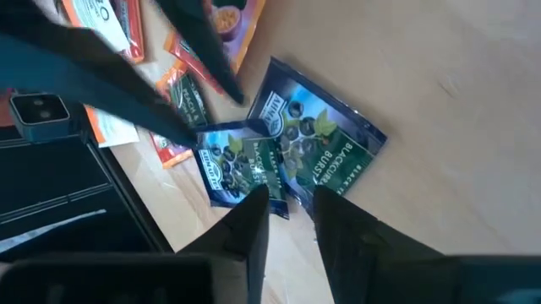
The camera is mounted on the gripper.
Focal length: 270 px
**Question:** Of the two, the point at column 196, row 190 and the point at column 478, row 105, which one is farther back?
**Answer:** point at column 196, row 190

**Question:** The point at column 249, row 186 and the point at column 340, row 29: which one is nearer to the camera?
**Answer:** point at column 340, row 29

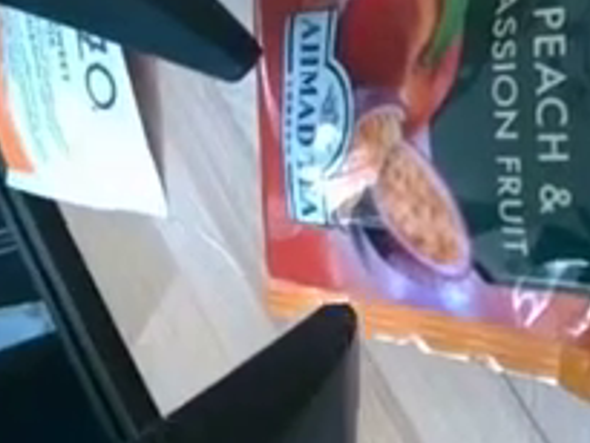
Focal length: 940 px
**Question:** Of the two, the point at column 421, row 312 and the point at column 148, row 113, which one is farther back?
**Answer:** point at column 148, row 113

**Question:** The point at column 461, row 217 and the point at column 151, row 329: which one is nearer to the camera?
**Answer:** point at column 461, row 217

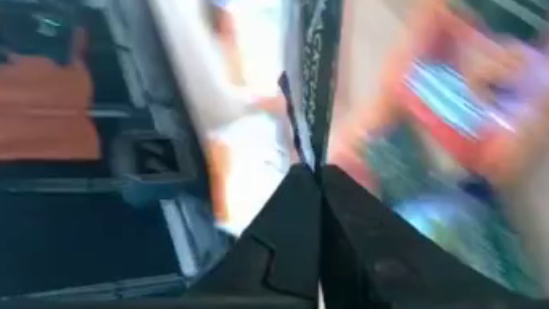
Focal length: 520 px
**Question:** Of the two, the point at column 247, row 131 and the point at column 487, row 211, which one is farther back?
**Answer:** point at column 247, row 131

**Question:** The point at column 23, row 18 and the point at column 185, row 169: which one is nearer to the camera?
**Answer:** point at column 185, row 169

